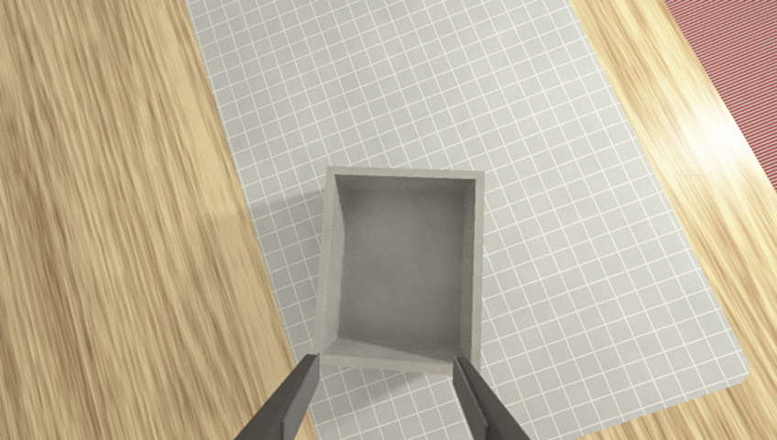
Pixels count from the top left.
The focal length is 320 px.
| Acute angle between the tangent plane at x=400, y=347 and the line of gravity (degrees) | 0 |
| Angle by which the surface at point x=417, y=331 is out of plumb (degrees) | 90 |
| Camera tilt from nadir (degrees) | 8 |
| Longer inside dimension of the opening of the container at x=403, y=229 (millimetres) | 130 |
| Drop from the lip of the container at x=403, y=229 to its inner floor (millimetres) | 52 |
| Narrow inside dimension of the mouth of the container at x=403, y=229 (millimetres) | 104 |
